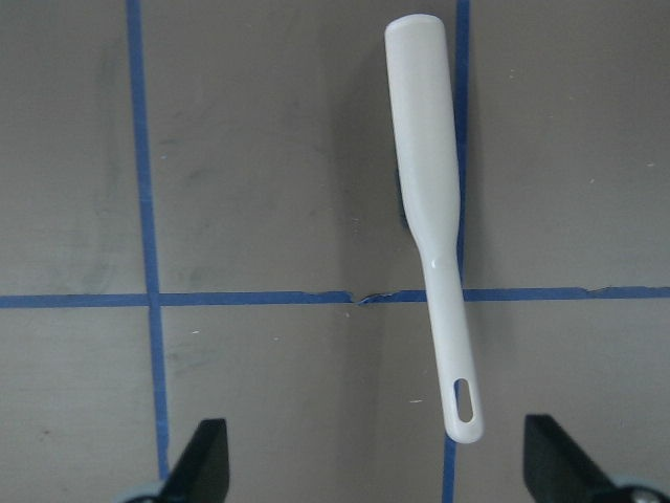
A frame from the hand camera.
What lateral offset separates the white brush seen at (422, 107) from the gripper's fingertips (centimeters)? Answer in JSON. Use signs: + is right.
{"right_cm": 4}

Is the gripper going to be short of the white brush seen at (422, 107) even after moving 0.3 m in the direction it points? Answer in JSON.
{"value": false}

